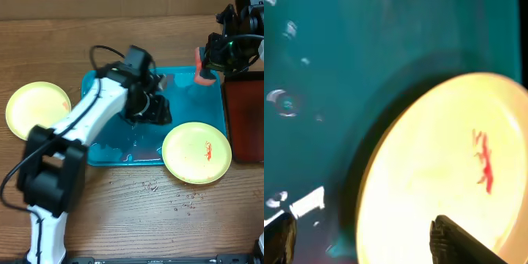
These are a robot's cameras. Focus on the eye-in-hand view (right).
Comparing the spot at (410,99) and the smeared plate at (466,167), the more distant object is the smeared plate at (466,167).
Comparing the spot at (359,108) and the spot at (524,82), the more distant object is the spot at (524,82).
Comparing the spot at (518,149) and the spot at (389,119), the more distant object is the spot at (518,149).
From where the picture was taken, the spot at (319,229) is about 0.15 metres away.
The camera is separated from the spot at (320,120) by 0.14 metres.
